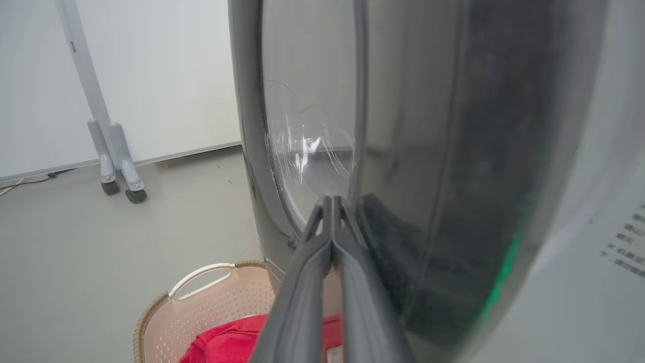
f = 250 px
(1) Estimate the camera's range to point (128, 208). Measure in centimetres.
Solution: 72.6 cm.
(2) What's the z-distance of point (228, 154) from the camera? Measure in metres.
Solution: 1.078 m.
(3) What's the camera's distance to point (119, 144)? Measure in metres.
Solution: 0.881 m.
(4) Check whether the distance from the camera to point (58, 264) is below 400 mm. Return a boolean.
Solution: False
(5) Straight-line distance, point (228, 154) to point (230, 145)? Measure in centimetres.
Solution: 7.9 cm.
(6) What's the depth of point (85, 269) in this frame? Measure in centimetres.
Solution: 53.4 cm.
